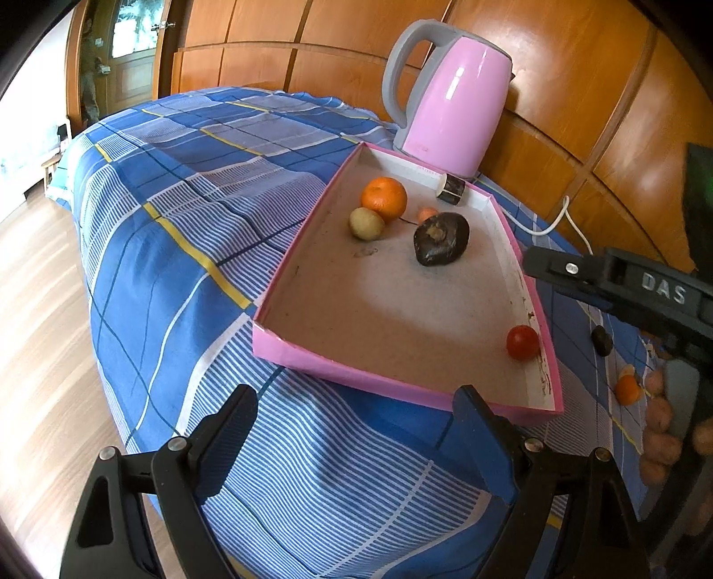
the spot at pixel (x=578, y=417) distance to camera = 17 cm.
closest between the spot at pixel (x=387, y=307) and the spot at pixel (x=399, y=469) = The spot at pixel (x=399, y=469).
extra camera distance the spot at pixel (x=344, y=235) compared to the spot at pixel (x=358, y=366) = 6 cm.
the spot at pixel (x=527, y=253) depth (from camera) = 14 cm.
the spot at pixel (x=337, y=129) z-depth = 40 cm.
measured distance the spot at pixel (x=399, y=469) to the spot at pixel (x=337, y=129) = 49 cm.
Euclidean distance the spot at pixel (x=358, y=366) to the spot at pixel (x=578, y=417) = 21 cm.
distance between the spot at pixel (x=387, y=307) and the spot at pixel (x=344, y=235) = 7 cm.
